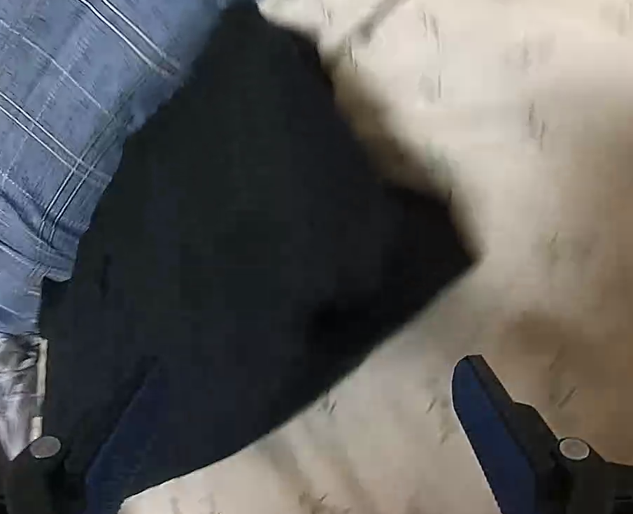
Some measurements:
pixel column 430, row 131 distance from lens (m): 0.192
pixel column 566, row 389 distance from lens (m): 0.131
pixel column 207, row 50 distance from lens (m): 0.340
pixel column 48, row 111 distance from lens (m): 0.389
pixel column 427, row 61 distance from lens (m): 0.204
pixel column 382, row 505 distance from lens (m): 0.165
